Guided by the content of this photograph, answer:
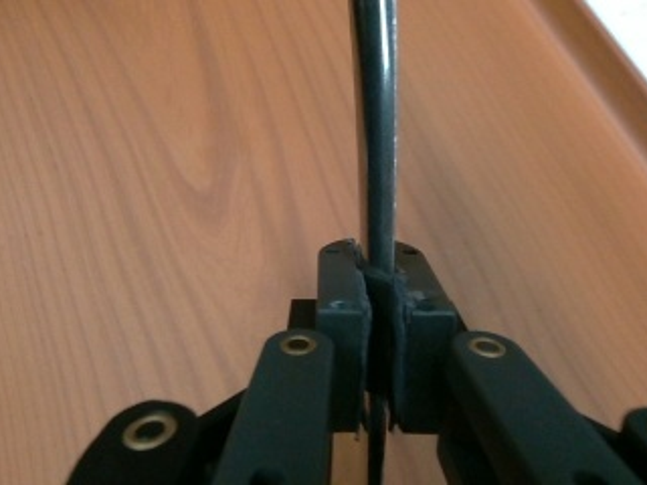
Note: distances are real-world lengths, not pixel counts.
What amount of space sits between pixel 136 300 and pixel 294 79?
90 mm

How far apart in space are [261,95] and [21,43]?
91mm

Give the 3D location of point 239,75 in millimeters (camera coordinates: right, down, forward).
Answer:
(-30, -59, 155)

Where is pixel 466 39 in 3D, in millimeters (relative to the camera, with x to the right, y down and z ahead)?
(52, -75, 161)

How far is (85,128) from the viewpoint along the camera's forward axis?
0.148 m

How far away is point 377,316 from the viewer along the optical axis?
80mm

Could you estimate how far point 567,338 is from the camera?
128 millimetres

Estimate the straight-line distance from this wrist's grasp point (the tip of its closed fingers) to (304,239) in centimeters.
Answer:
2.9

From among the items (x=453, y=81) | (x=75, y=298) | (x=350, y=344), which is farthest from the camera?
(x=453, y=81)

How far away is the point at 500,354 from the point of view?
0.066 metres

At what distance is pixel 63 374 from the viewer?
12.3 centimetres

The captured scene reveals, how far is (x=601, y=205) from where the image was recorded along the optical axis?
0.141 m

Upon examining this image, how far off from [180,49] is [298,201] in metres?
0.074

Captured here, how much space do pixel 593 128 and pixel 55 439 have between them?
0.630ft

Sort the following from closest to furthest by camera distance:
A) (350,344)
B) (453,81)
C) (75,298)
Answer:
1. (350,344)
2. (75,298)
3. (453,81)

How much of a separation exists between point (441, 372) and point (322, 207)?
0.077 meters

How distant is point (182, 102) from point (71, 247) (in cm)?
6.0

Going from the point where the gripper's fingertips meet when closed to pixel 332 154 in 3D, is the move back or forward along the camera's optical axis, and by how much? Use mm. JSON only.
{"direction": "forward", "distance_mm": 33}

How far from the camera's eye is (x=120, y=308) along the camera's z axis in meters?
0.129

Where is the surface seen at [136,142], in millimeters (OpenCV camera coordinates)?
(-62, -33, 146)

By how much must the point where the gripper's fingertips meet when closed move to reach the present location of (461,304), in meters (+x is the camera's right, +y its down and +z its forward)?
(0.033, 0.012, 0.018)

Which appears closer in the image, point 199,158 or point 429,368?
point 429,368

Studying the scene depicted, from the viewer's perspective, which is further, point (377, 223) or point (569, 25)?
point (569, 25)

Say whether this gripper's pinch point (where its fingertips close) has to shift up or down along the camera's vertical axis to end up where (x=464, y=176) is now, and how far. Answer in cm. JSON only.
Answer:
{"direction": "up", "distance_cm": 2.8}

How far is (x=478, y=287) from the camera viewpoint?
0.132m

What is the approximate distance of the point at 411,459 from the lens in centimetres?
10.7

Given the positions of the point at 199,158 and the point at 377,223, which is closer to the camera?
the point at 377,223
